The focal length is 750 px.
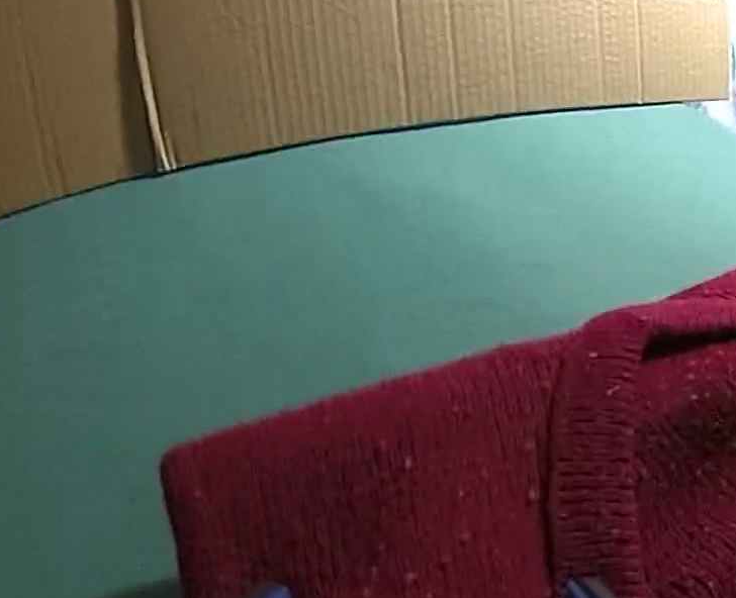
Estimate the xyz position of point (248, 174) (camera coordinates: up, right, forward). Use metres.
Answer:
(0.080, -0.075, 0.474)

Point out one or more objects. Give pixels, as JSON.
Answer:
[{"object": "dark red sweater", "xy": [441, 515]}]

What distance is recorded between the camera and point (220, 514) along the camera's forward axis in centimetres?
16.9

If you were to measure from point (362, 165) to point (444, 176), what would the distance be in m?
0.053

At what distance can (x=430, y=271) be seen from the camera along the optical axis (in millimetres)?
374

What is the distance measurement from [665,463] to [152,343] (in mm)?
230

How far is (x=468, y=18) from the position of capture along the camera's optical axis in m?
0.509

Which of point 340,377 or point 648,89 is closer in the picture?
point 340,377

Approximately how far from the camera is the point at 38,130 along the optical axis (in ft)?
1.440

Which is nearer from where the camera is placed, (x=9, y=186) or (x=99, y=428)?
(x=99, y=428)

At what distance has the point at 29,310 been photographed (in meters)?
0.352

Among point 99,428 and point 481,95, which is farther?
point 481,95

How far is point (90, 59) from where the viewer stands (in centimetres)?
43.6

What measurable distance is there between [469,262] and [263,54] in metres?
0.206

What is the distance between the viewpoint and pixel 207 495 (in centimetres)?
17.4

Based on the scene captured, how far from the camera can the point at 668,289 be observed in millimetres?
363

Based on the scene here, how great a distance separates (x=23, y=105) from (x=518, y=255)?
1.014ft

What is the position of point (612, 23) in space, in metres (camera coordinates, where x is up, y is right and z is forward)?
(0.222, 0.182, 0.549)
